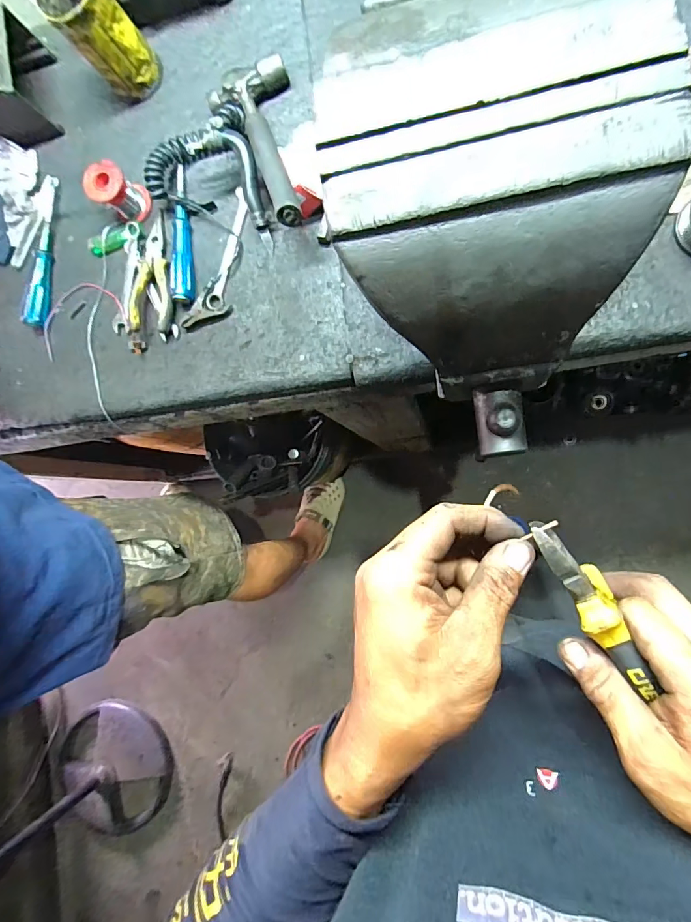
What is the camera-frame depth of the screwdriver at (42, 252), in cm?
59.4
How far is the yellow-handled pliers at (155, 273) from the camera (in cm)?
55.8
